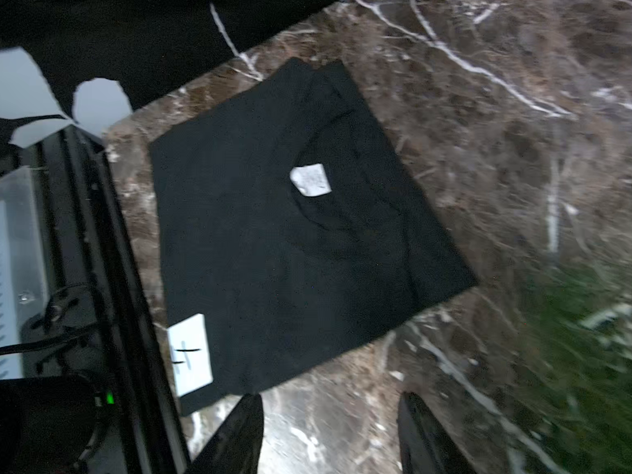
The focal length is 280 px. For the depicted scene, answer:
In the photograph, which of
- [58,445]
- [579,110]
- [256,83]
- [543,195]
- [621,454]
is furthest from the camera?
[256,83]

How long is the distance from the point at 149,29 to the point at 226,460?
0.406 m

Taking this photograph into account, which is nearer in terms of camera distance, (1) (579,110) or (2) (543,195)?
(2) (543,195)

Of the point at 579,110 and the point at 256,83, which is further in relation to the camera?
the point at 256,83

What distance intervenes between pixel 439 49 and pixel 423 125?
0.100 m

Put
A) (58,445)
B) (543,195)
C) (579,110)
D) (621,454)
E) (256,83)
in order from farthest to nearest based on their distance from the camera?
(256,83) > (579,110) > (543,195) > (58,445) > (621,454)

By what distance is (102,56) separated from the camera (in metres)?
0.322

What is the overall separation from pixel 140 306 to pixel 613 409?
0.370m

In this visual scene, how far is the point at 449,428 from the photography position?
0.186 m

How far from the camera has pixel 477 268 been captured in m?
0.220

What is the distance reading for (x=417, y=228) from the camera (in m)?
0.224

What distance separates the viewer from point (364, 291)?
0.685 ft

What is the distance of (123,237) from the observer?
28.9 centimetres

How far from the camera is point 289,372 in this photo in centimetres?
20.8

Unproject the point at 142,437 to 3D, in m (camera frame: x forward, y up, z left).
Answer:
(0.213, -0.144, 0.133)

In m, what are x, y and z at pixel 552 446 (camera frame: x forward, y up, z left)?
(0.172, -0.130, -0.157)

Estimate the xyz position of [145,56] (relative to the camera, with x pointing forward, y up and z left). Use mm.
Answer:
(338, 198, 201)

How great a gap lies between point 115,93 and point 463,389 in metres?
0.471

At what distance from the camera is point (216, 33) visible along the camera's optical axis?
13.90 inches

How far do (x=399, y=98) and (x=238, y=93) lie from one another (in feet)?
0.569

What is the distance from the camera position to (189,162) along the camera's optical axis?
0.917ft

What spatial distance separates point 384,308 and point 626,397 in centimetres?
16.9

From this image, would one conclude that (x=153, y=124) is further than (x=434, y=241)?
Yes
